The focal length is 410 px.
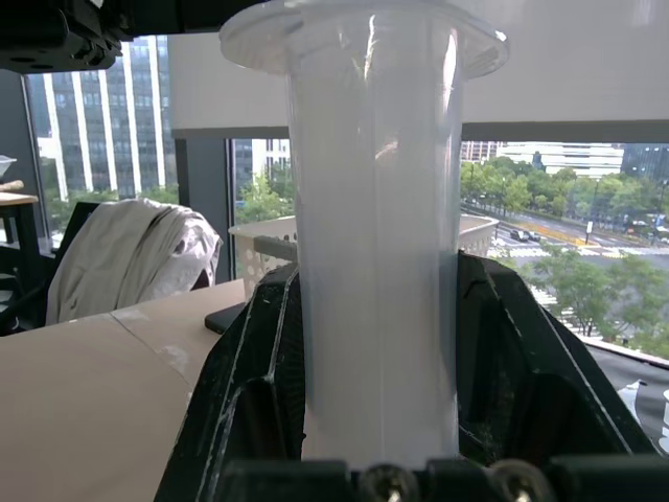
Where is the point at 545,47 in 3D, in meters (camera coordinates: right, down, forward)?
(0.280, -0.264, 0.527)

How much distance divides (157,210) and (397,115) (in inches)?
35.94

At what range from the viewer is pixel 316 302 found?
0.274 feet

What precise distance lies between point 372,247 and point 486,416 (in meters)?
0.036

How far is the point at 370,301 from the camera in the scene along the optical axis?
0.079 meters

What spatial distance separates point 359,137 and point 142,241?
90.8cm

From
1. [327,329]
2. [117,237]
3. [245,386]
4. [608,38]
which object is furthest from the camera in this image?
[117,237]

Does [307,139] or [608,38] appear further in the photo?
[608,38]

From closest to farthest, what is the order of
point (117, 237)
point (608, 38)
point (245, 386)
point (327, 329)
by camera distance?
point (245, 386), point (327, 329), point (608, 38), point (117, 237)

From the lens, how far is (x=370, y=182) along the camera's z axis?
0.249 ft

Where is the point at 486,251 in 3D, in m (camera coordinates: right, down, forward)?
(0.150, 0.000, 0.391)

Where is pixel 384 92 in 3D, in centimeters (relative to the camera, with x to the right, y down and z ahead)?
(1.0, -2.8, 7.3)

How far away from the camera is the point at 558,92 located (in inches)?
20.74

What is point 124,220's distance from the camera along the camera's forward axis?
2.975 feet

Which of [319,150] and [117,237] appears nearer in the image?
[319,150]

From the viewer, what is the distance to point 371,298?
79mm

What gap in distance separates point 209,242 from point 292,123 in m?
0.889

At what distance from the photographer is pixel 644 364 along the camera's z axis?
1.387ft

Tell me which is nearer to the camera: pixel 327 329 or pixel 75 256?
pixel 327 329

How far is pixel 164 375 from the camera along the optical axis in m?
0.377

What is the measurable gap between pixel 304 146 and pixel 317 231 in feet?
0.055

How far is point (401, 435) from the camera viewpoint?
0.085 m

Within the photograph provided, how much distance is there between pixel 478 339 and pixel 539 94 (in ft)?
1.895
